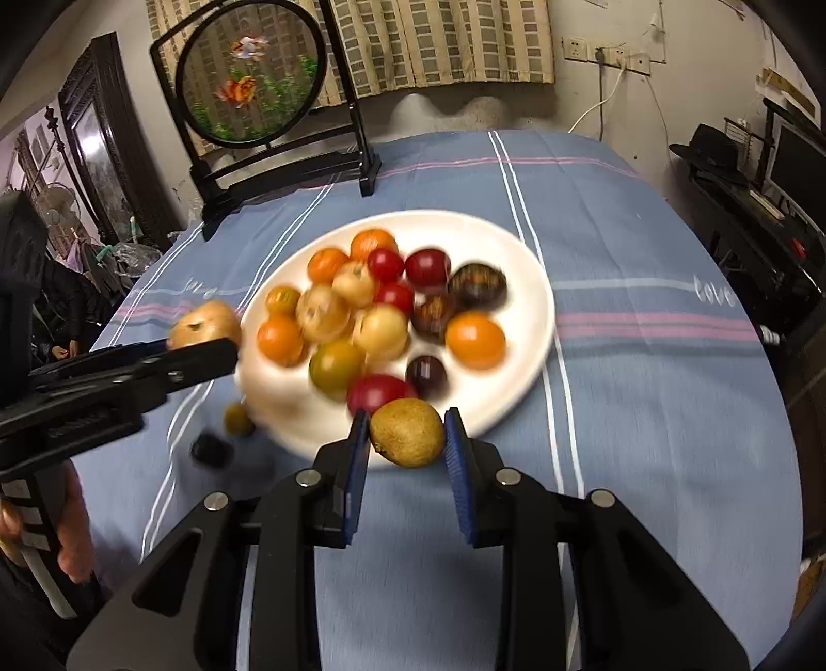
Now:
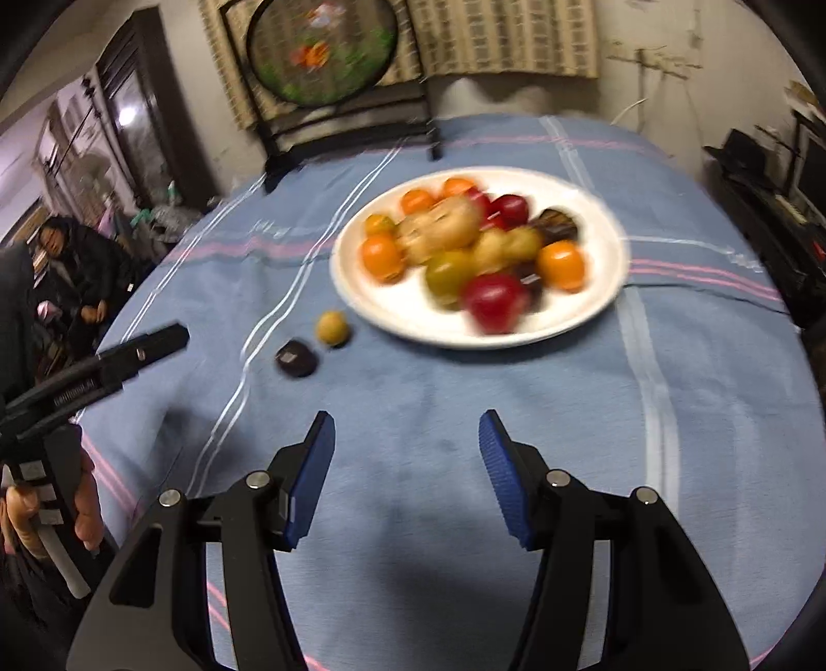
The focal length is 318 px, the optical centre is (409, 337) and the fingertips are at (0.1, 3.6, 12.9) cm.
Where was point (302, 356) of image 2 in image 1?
[212, 448]
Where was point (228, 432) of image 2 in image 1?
[162, 517]
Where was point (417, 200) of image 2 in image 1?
[324, 263]
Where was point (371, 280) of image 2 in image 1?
[270, 366]
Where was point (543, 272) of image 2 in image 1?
[451, 349]
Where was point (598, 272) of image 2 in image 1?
[520, 341]
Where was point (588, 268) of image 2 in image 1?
[504, 340]
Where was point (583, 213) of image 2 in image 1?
[512, 261]
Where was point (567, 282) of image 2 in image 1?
[477, 361]
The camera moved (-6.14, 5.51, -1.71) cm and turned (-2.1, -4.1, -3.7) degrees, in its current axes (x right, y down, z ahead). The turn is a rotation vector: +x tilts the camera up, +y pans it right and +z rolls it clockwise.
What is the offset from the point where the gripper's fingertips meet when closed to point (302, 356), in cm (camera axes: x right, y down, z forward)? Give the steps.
In image 1: (212, 448)
Lens distortion: too large to triangulate
Estimated depth ≈ 22.4 cm
Right of the camera ≈ -7.8 cm
Down from the camera ≈ 1.4 cm
Offset = (right, down, depth) - fingertips = (-7.8, 1.4, 22.4) - (0.1, 3.6, 12.9) = (-7.9, -2.2, 9.5) cm
Between the fingers? no
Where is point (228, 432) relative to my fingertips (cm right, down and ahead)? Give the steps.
In image 1: (162, 517)
Lens distortion: too large to triangulate
Estimated depth ≈ 21.1 cm
Right of the camera ≈ -14.1 cm
Down from the camera ≈ 7.4 cm
Offset = (right, down, depth) - fingertips = (-14.1, 7.4, 21.1) - (0.1, 3.6, 12.9) = (-14.2, 3.8, 8.2) cm
Between the fingers? no
